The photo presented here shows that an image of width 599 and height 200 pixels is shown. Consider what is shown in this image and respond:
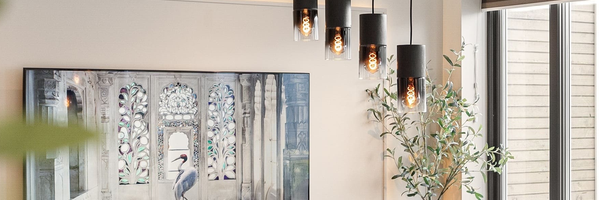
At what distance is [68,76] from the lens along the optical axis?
4.56m

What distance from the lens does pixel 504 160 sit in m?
5.25

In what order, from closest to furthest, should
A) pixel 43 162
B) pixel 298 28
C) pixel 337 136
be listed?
pixel 298 28
pixel 43 162
pixel 337 136

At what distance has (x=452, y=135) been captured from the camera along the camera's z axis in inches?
209

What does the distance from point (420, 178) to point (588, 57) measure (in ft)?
4.02

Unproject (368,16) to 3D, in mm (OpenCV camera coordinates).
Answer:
(252, -301, 3288)

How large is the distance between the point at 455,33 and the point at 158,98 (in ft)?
6.17

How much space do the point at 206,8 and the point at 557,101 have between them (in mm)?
2110

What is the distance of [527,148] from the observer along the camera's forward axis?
5.43m

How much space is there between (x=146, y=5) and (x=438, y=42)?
6.00 ft

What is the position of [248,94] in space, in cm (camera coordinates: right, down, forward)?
(-27, -3, 498)

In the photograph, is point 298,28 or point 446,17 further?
point 446,17

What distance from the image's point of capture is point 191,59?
488cm

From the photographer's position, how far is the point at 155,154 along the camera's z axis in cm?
473

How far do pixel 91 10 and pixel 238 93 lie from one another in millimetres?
874

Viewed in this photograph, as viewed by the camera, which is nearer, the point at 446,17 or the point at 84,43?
the point at 84,43

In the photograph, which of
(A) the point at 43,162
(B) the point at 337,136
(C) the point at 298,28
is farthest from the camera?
(B) the point at 337,136

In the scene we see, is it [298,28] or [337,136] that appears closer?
[298,28]

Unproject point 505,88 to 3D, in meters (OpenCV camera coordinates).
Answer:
(1.26, -0.07, 5.51)

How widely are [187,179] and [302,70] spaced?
2.99ft

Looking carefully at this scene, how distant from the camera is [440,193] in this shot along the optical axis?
5323 mm

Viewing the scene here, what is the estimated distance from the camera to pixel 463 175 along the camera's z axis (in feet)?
18.0

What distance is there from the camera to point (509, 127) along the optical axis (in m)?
5.48
